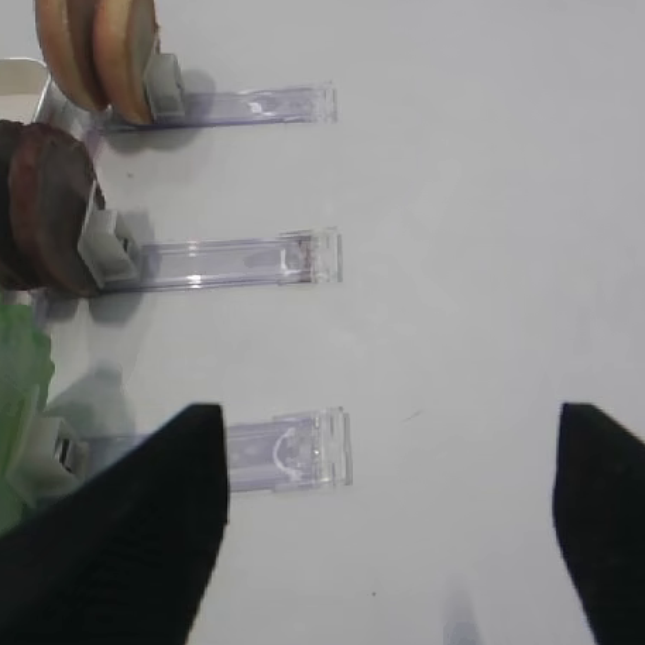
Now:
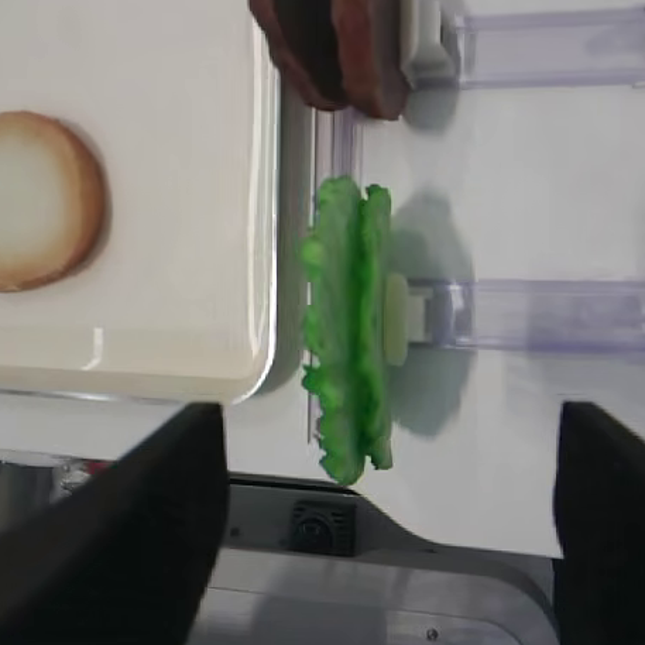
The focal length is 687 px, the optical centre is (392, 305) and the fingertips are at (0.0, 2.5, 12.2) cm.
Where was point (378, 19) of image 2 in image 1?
[50, 190]
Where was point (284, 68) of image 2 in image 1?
out of view
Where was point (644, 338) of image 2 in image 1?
[292, 472]
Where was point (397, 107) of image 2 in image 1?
[72, 278]
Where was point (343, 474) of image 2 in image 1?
out of view
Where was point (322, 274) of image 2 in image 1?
out of view
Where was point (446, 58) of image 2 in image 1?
[128, 260]
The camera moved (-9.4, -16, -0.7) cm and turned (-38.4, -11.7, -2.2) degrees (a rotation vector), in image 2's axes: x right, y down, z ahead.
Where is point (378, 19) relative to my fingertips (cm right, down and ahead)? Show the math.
Match in image 1: (50, 190)
Lens distortion: small
With the camera's turn undone = (50, 190) rotated by (38.4, 11.7, 2.2) degrees = (123, -424)
Parallax in y = -424 − 19 = -443 px
Pixels from centre = -424 − 305 = -729 px
Depth = (focal length × move down − pixels from centre × move ahead) ÷ parallax = (687 × (-16) − (-729) × (-0.7)) ÷ (-443) = (-10992 − 510.3) ÷ (-443) = -11502.3 ÷ (-443) = 26.0 cm
Right of the camera = (x − centre x) × depth ÷ focal length = (378 − 392) × 26.0 ÷ 687 = -0.5 cm
Down from the camera = (y − centre y) × depth ÷ focal length = (19 − 305) × 26.0 ÷ 687 = -10.8 cm
From the fingertips = (right, down, depth) − fingertips = (-0.5, -10.8, 26.0) − (0.0, 2.5, 12.2) = (-0.5, -13.3, 13.8) cm
If I closed now, would that point be between the fingertips? no
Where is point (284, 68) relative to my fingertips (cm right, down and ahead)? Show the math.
Match in image 1: out of view, so can't triangulate
Estimated depth ≈ 27.4 cm
Right of the camera = (x − centre x) × depth ÷ focal length = (284 − 392) × 27.4 ÷ 687 = -4.3 cm
Down from the camera = (y − centre y) × depth ÷ focal length = (68 − 305) × 27.4 ÷ 687 = -9.5 cm
From the fingertips = (right, down, depth) − fingertips = (-4.3, -9.5, 27.4) − (0.0, 2.5, 12.2) = (-4.3, -12.0, 15.2) cm
If I closed now, would that point be between the fingertips? no
